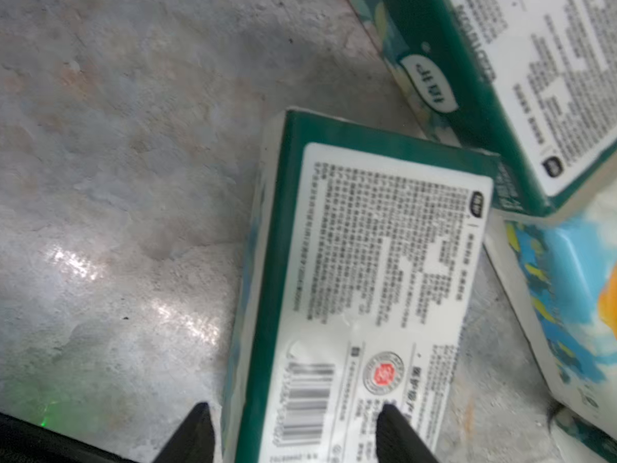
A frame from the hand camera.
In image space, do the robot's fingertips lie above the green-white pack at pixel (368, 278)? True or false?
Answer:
False
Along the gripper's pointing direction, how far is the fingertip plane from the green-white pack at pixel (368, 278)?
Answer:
4 cm
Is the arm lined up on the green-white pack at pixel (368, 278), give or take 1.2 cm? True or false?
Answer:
False
